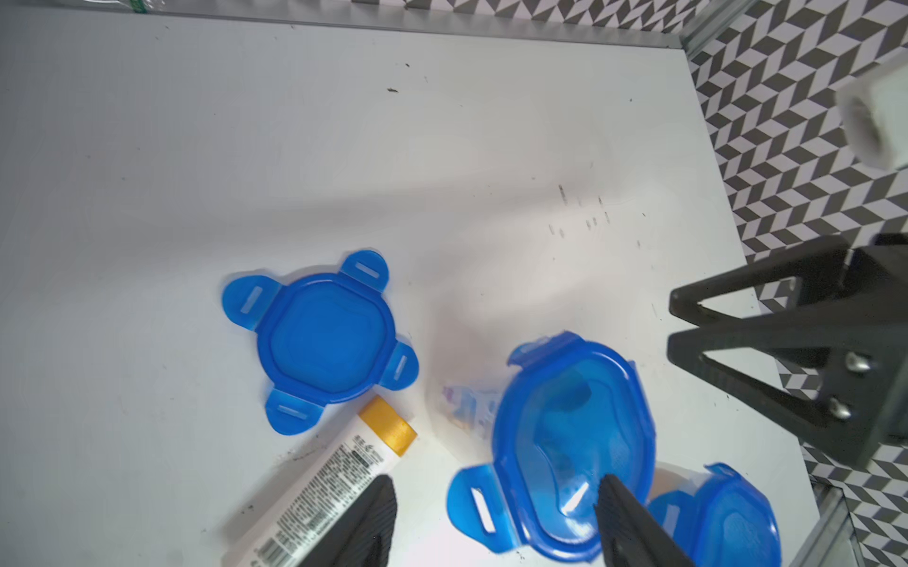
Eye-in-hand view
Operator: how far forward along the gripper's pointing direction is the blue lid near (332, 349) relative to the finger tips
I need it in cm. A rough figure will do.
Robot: 13 centimeters
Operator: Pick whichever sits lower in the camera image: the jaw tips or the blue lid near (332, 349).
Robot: the jaw tips
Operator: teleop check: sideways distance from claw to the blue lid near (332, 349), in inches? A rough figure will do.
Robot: left 4 inches
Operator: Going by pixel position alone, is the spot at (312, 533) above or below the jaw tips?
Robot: below
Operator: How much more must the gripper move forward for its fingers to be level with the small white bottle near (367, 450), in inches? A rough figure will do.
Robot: 3 inches
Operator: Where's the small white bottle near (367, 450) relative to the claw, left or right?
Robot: left
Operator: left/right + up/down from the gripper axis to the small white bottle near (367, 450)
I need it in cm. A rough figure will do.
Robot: left 8 centimeters / down 9 centimeters
